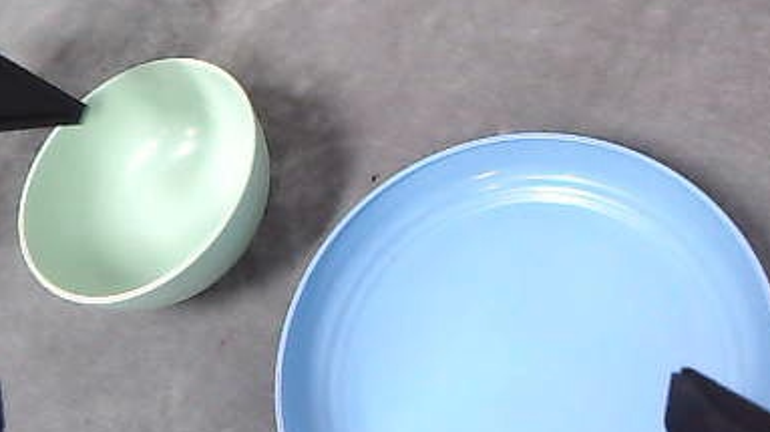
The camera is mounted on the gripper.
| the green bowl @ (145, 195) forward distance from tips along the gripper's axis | 35.9 centimetres |
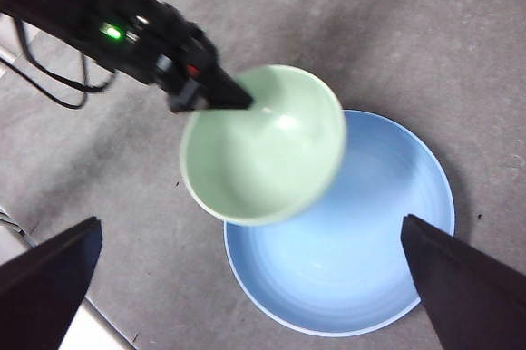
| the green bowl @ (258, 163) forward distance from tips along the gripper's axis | 23.6 centimetres |
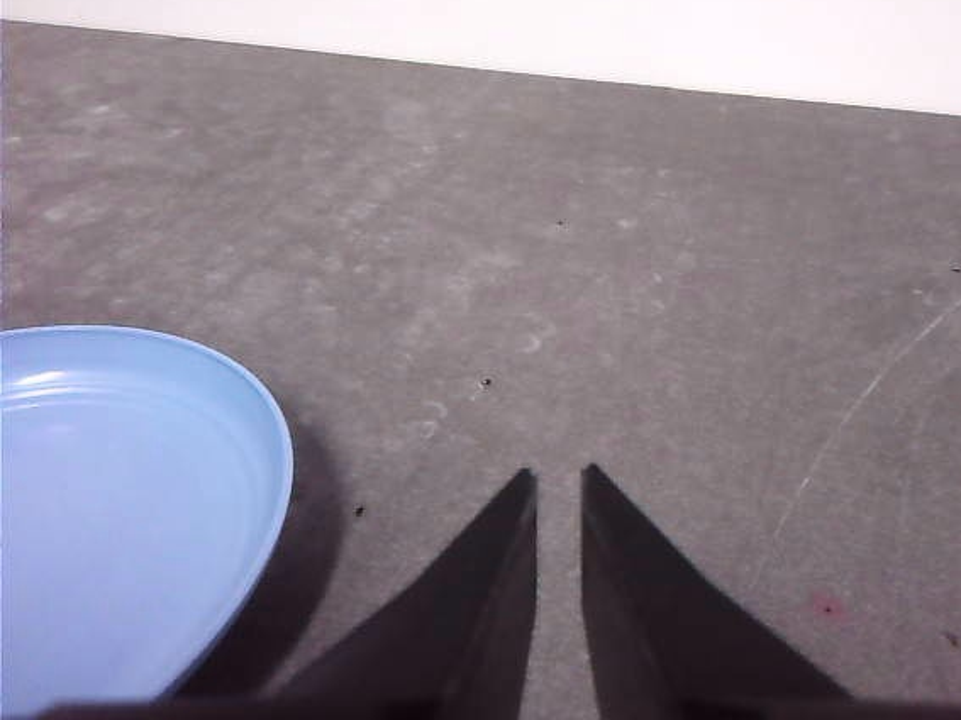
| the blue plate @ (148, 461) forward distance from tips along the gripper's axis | 13.5 centimetres |
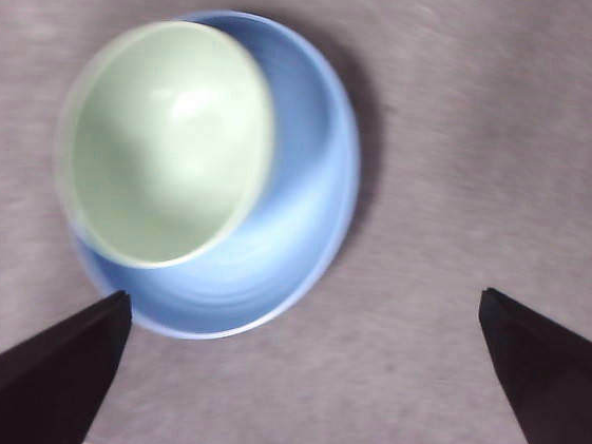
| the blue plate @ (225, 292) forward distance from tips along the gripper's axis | 15.4 centimetres |
